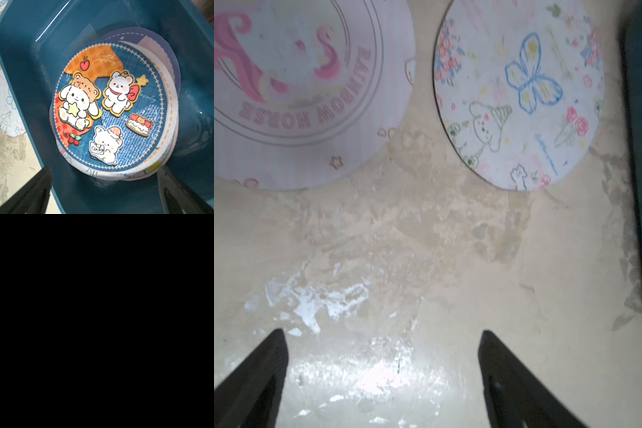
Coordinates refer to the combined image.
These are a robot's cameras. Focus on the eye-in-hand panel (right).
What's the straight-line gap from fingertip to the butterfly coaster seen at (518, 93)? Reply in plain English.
The butterfly coaster seen at (518, 93) is 0.199 metres away.
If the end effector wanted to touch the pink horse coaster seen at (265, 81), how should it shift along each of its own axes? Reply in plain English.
Move 0.076 metres left, 0.087 metres up and 0.096 metres forward.
